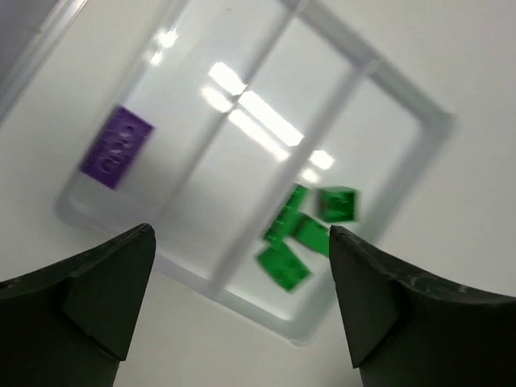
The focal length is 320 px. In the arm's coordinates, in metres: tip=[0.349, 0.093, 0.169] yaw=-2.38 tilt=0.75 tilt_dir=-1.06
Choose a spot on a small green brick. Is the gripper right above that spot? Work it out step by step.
Small green brick: pixel (278, 261)
Where the gripper would land: (210, 187)
Gap right in the picture ≈ 0.063 m
Gap up in the picture ≈ -0.073 m
Picture right, in the arm's axes = (cos(yaw), sin(yaw)) = (cos(-2.38), sin(-2.38)) = (-0.724, -0.690)
Picture up, in the arm's axes = (-sin(yaw), cos(yaw)) = (0.690, -0.724)
Move = gap right × picture right + gap up × picture up = 0.063 × (-0.724, -0.690) + (-0.073) × (0.690, -0.724) = (-0.096, 0.009) m
Goal = tip + move = (0.349, 0.093) + (-0.096, 0.009) = (0.253, 0.102) m
Distance to move = √((-0.096)² + 0.009²) = 0.096 m
Lined up (within 0.02 m)? 0.096 ≥ 0.02, so no
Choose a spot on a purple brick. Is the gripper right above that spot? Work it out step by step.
Purple brick: pixel (122, 136)
Where the gripper would land: (210, 187)
Gap right in the picture ≈ -0.073 m
Gap up in the picture ≈ 0.047 m
Picture right, in the arm's axes = (cos(yaw), sin(yaw)) = (cos(-2.38), sin(-2.38)) = (-0.724, -0.690)
Picture up, in the arm's axes = (-sin(yaw), cos(yaw)) = (0.690, -0.724)
Move = gap right × picture right + gap up × picture up = -0.073 × (-0.724, -0.690) + 0.047 × (0.690, -0.724) = (0.085, 0.016) m
Goal = tip + move = (0.349, 0.093) + (0.085, 0.016) = (0.434, 0.109) m
Distance to move = √(0.085² + 0.016²) = 0.086 m
Lined up (within 0.02 m)? 0.086 ≥ 0.02, so no
